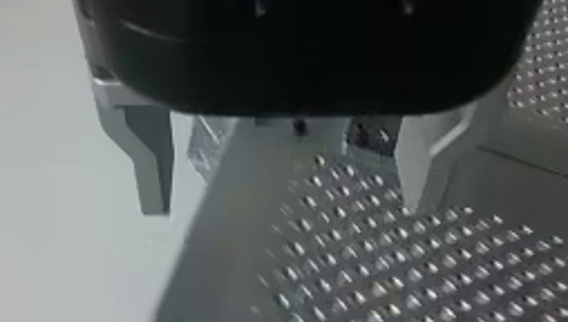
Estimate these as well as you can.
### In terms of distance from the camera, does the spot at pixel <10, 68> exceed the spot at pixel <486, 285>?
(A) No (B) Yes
B

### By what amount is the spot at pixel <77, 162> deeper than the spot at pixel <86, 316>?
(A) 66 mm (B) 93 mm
B

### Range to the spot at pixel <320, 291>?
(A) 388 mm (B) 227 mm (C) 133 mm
A

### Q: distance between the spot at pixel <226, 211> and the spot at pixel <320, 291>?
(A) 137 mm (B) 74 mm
B

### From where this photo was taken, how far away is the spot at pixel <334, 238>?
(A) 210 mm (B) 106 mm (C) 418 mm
C

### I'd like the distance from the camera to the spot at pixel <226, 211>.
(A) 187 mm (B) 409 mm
B

